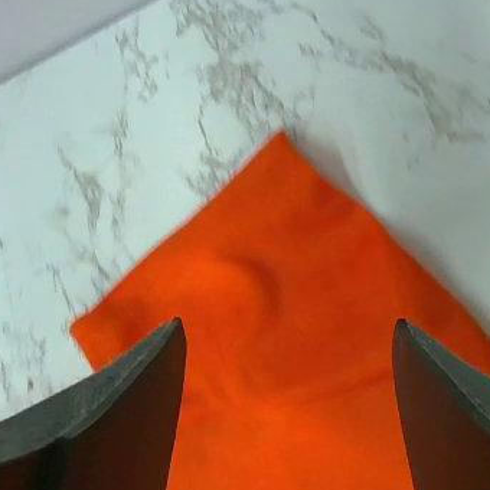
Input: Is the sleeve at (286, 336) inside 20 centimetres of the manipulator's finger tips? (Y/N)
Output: Y
